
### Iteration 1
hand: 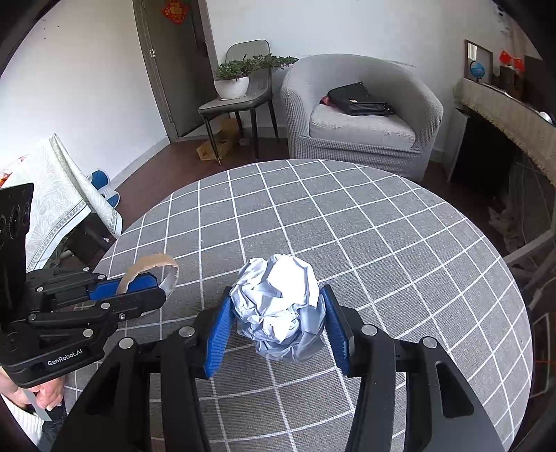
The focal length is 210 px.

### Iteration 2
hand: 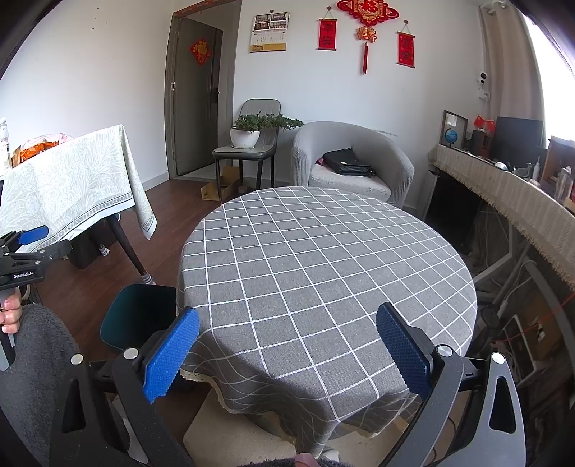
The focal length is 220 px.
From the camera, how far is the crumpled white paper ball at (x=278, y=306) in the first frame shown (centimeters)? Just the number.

9.2

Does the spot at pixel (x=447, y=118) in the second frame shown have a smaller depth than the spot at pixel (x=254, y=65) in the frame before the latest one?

no

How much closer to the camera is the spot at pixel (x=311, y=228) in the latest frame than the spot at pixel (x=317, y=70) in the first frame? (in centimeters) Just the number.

54.9

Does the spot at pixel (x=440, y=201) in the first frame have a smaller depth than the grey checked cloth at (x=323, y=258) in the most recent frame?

yes

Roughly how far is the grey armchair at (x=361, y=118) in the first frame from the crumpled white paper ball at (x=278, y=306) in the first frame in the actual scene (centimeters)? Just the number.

98.4

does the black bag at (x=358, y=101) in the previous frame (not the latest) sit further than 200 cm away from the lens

no

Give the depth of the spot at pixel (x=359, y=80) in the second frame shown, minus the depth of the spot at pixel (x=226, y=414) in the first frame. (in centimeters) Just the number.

118.9

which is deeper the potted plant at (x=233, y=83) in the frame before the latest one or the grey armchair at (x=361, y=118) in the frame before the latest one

potted plant

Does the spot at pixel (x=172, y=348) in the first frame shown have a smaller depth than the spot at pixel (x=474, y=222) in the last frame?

yes

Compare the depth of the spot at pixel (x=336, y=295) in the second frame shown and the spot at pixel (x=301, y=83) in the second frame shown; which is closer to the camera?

spot at pixel (x=336, y=295) in the second frame shown

